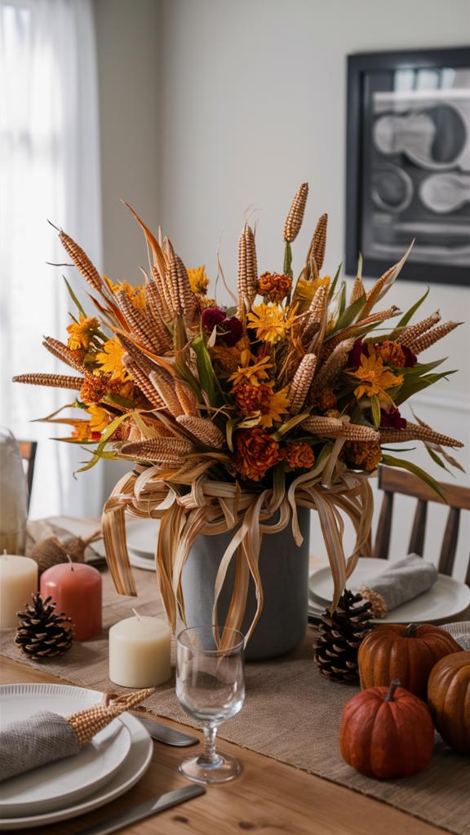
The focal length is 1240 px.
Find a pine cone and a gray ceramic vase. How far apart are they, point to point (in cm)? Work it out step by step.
Pine cone: pixel (342, 638), depth ~ 142.6 cm
Gray ceramic vase: pixel (273, 582), depth ~ 146.2 cm
Gap across the image ~ 9.8 cm
Depth gap = 146.2 - 142.6 = 3.6 cm
Straight-line distance = sqrt(gap across the image**2 + depth gap**2) = sqrt(9.8**2 + 3.6**2) = 10.4 cm
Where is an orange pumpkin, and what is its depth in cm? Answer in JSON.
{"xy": [451, 700], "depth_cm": 125.4}
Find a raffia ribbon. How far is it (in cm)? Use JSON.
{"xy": [223, 519], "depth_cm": 141.1}
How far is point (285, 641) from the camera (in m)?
1.49
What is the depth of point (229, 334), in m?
1.37
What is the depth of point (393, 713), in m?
1.22
